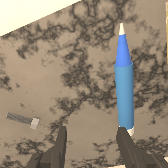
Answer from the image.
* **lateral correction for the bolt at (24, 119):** left
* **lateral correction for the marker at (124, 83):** right
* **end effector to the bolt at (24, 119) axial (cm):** 1.7
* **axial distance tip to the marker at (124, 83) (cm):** 1.0
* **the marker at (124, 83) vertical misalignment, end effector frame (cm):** up: 5.3
